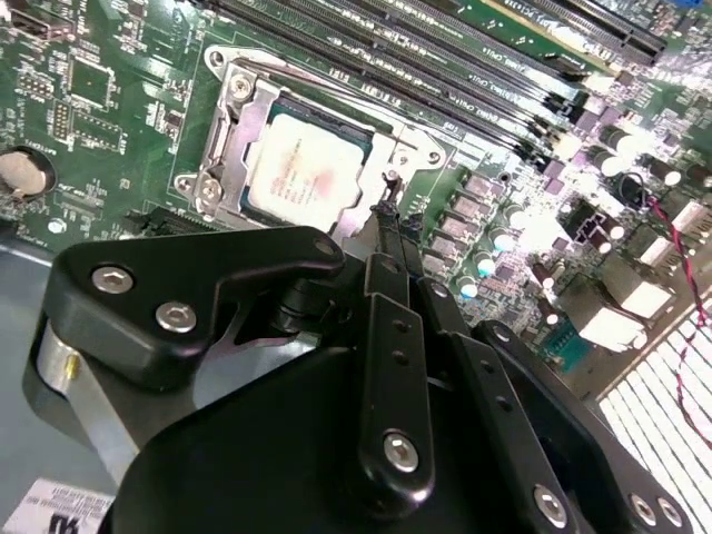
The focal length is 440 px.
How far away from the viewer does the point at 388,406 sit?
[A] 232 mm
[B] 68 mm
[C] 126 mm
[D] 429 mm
B
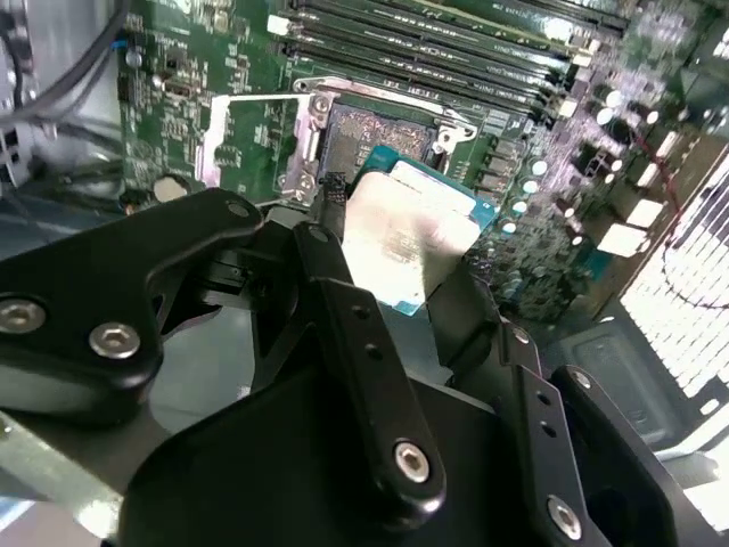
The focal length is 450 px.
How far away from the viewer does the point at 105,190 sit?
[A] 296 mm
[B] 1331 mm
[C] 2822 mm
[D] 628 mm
A
